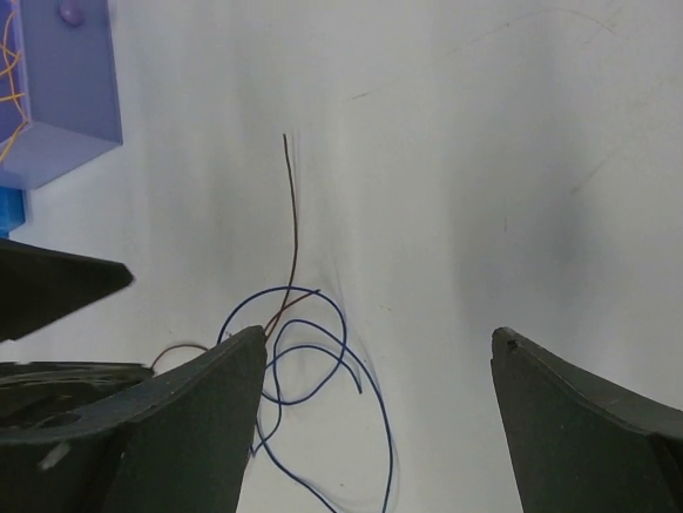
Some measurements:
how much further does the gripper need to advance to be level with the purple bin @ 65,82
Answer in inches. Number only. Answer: 11.7
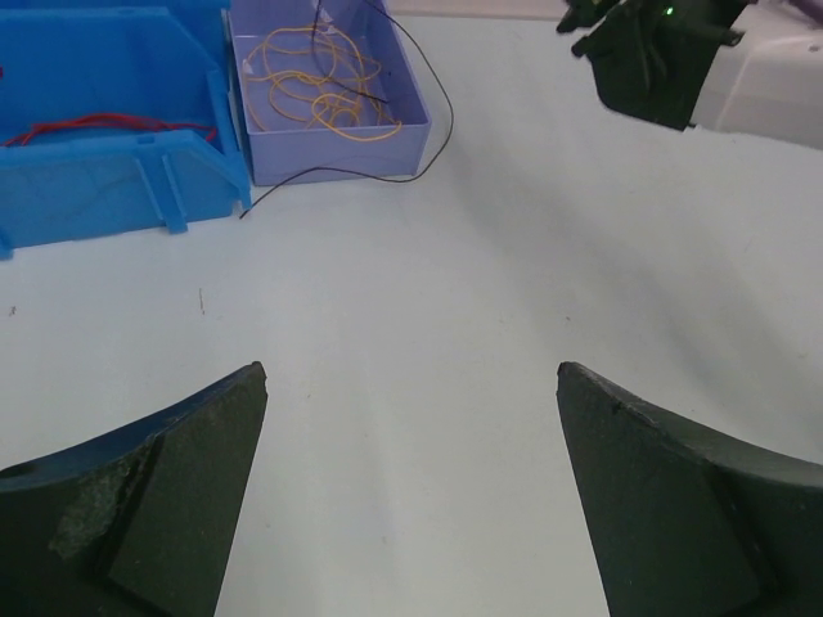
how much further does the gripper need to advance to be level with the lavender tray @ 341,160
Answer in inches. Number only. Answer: 13.2
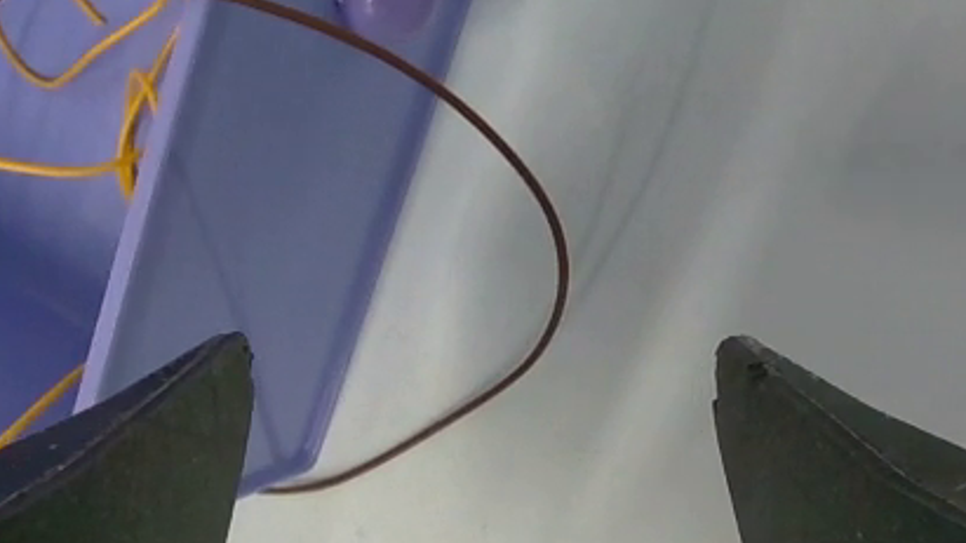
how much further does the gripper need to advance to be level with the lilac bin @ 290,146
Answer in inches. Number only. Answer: 1.6
